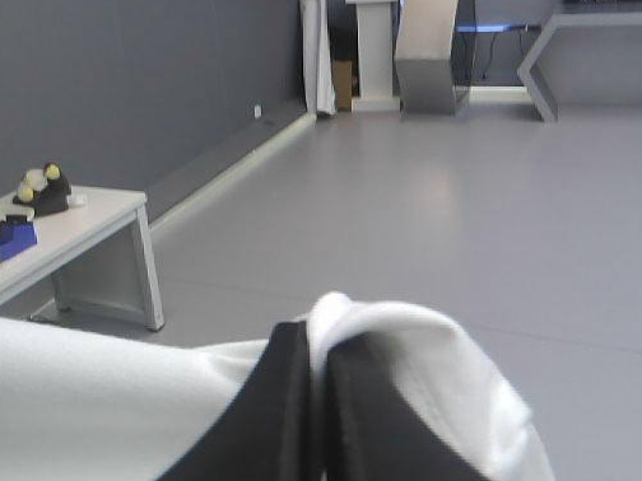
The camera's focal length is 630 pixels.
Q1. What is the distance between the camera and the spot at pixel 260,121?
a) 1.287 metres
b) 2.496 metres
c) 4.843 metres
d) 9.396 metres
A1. c)

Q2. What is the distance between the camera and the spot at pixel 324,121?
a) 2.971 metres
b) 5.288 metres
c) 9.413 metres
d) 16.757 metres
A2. b)

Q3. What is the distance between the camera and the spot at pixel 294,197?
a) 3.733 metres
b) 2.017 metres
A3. a)

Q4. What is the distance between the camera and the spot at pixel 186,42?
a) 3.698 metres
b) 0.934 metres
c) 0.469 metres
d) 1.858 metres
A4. a)

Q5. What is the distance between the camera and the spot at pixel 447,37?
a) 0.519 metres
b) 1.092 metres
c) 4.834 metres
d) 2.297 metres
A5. c)

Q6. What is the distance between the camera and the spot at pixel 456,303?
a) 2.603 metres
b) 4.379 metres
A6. a)

